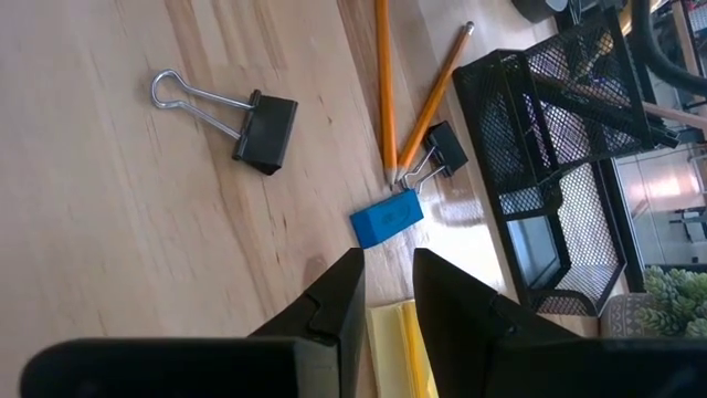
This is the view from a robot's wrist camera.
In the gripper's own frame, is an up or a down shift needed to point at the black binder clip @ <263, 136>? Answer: up
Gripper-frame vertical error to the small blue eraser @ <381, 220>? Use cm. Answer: 2 down
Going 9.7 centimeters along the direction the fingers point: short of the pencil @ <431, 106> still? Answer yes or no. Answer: yes
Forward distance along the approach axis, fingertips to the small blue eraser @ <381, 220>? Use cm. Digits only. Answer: 8
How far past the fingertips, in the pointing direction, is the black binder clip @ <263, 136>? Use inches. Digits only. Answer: 2
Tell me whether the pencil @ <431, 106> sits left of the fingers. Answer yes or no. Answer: no
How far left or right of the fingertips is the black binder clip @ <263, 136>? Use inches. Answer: 2 to the left
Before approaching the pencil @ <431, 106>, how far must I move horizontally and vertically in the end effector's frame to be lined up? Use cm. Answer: 4 to the right; 3 up
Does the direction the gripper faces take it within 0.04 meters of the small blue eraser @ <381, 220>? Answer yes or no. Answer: yes
